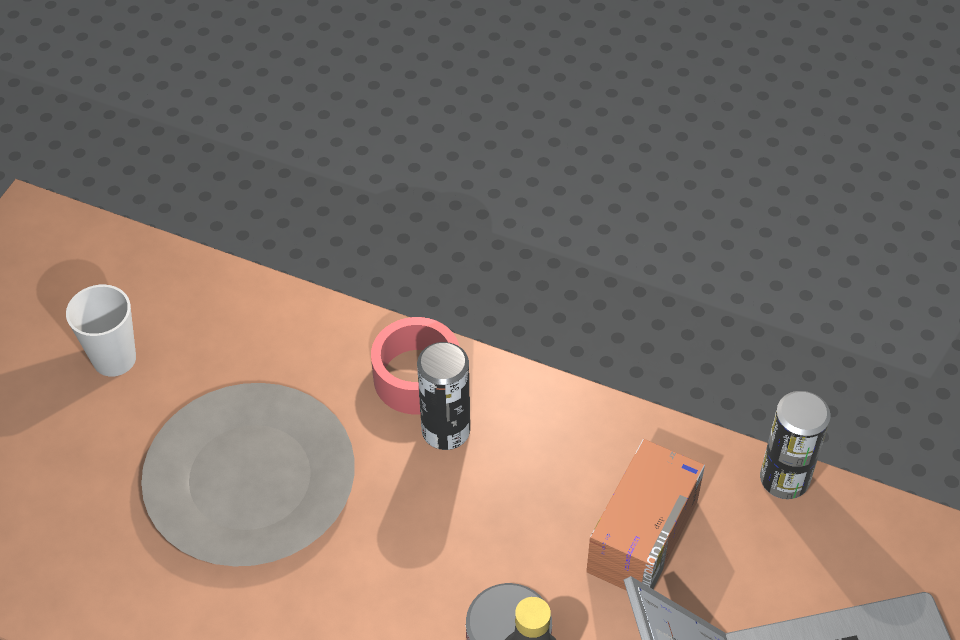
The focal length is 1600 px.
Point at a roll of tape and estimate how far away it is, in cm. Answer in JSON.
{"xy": [398, 344], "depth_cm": 178.7}
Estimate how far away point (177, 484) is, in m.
1.70
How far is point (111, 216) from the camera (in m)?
1.93
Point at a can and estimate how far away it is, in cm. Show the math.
Location: (794, 444)
Edge pixels: (769, 437), (819, 452)
Size in the image = sqrt((819 - 769)^2 + (452 - 437)^2) = 52 px
Physical size: about 5.2 cm
Distance from the camera = focal length * physical size / size in the image = 1600 * 5.2 / 52 = 160.0 cm
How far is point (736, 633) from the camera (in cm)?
158.6
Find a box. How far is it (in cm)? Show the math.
Location: (645, 516)
Edge pixels: (611, 583), (677, 453)
Size in the image = sqrt((677 - 611)^2 + (583 - 453)^2) = 146 px
Physical size: about 14.8 cm
Distance from the camera = focal length * physical size / size in the image = 1600 * 14.8 / 146 = 162.2 cm
